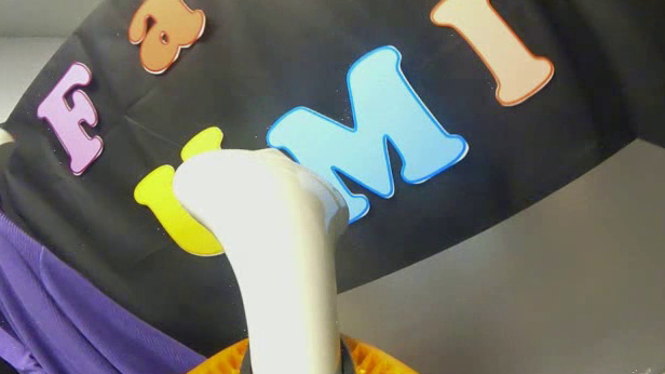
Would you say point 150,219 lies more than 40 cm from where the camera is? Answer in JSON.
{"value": true}
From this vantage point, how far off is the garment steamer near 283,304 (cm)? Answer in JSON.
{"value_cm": 11.3}
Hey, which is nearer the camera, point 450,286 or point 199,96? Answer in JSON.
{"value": "point 450,286"}
